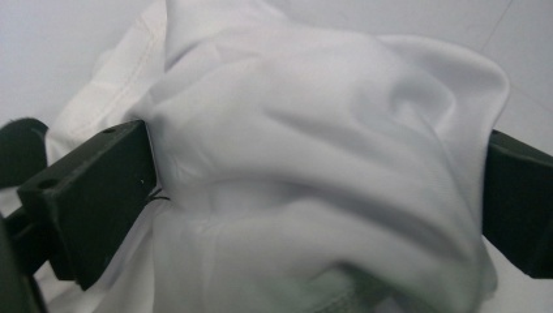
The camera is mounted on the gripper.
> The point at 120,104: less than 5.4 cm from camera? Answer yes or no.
No
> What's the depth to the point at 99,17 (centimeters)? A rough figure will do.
Roughly 15 cm
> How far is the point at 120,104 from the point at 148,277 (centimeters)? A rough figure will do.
Roughly 6 cm
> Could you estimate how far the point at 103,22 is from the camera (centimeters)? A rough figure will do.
Roughly 15 cm
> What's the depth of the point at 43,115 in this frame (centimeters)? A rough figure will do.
Roughly 14 cm
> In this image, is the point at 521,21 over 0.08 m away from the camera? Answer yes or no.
Yes
